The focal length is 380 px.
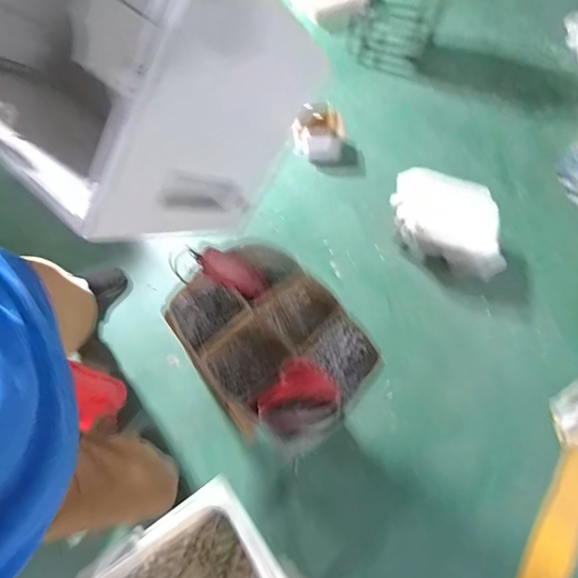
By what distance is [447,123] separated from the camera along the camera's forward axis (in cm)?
154.7

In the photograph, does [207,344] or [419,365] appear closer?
[207,344]

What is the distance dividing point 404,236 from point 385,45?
41.26 inches

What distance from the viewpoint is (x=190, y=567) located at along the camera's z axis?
0.505m

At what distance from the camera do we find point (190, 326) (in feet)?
2.481

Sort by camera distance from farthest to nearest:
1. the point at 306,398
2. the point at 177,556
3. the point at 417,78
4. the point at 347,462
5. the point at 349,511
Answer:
the point at 417,78
the point at 347,462
the point at 349,511
the point at 306,398
the point at 177,556

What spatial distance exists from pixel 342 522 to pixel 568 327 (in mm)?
939

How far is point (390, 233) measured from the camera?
138.8cm

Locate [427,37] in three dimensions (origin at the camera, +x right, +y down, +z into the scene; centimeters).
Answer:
(59.6, -108.2, 164.8)

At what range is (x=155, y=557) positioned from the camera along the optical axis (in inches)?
19.59

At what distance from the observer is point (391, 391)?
1158 millimetres

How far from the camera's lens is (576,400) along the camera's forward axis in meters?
1.145

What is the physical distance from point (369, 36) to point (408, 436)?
167.6 cm

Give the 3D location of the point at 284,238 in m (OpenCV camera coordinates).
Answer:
(-0.015, -0.183, 1.391)

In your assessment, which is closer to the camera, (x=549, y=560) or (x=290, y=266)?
(x=290, y=266)

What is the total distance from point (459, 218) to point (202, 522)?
1.137 meters

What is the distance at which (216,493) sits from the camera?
0.455 m

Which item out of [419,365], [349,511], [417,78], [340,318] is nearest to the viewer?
[340,318]

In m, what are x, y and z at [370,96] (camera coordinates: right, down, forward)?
(0.375, -0.885, 1.755)

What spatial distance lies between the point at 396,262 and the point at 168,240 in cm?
78.7

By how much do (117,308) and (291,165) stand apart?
0.781 m

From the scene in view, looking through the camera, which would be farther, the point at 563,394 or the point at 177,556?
the point at 563,394

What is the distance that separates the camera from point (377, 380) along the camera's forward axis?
1.187 meters
